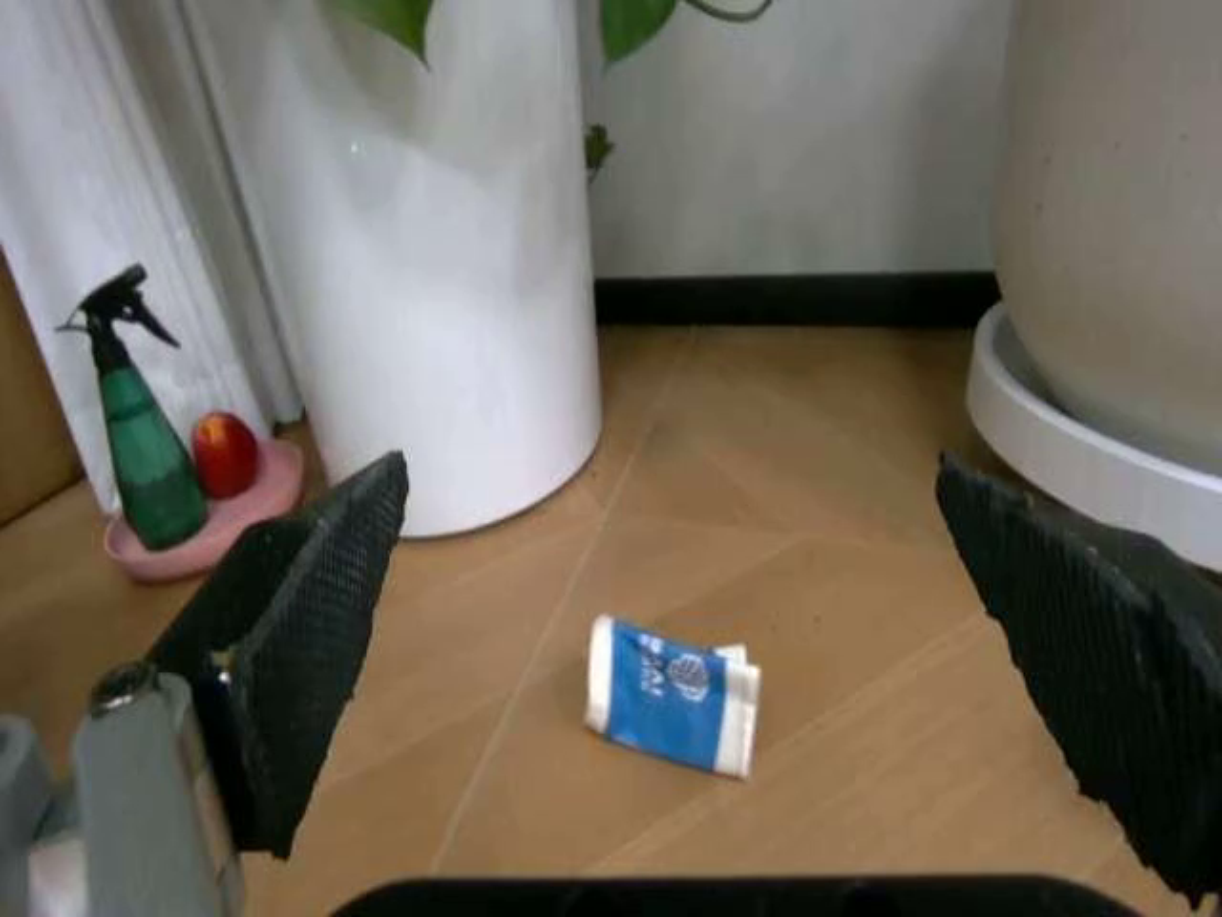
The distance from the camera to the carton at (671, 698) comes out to 16 inches.
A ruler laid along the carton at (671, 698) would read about 5 inches.
